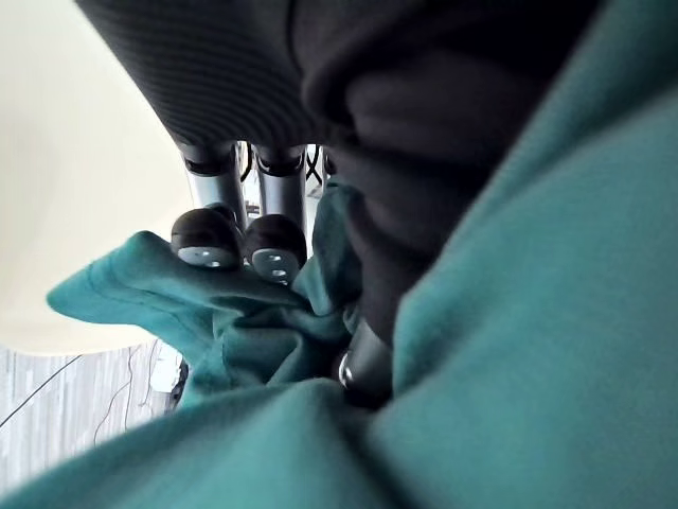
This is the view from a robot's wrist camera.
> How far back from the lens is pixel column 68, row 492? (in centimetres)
6.0 centimetres
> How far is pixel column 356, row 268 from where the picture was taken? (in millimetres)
96 millimetres
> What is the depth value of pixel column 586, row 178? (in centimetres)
4.4 centimetres
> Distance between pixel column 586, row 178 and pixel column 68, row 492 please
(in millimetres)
103 millimetres
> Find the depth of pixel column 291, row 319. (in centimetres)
10.7 centimetres
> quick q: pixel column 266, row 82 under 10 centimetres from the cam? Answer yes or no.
Yes
